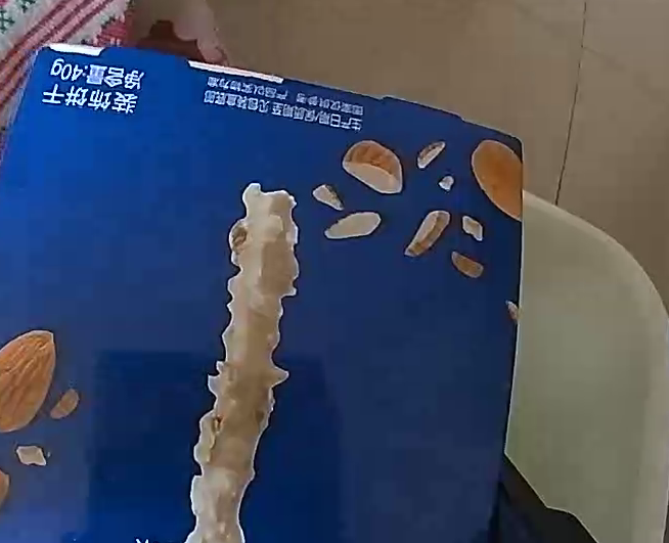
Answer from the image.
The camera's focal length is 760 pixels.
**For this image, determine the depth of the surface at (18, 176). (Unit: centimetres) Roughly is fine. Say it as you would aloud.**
Eight centimetres.

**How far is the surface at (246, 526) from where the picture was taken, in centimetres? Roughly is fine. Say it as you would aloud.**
Seven centimetres.

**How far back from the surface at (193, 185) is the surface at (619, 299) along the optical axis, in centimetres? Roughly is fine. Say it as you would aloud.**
Fifteen centimetres.

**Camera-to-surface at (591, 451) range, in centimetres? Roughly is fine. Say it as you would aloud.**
Twenty-four centimetres.

